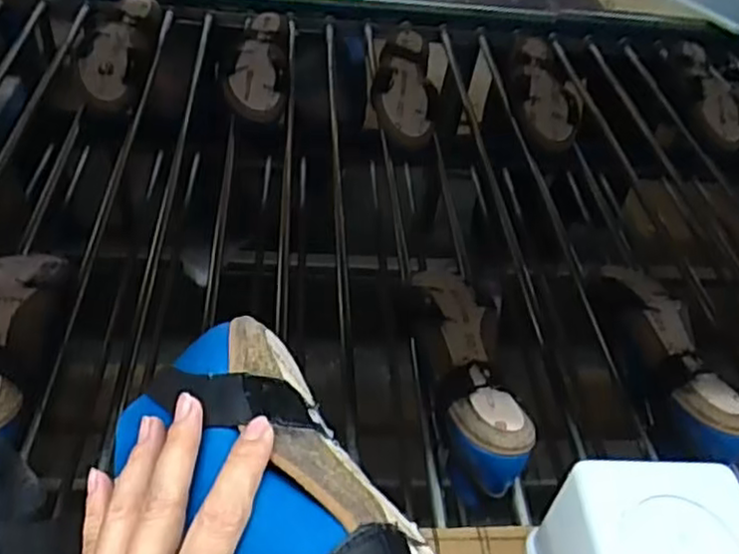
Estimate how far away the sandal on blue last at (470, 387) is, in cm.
60.8
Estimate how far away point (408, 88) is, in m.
0.928
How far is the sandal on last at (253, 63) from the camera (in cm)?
97.8
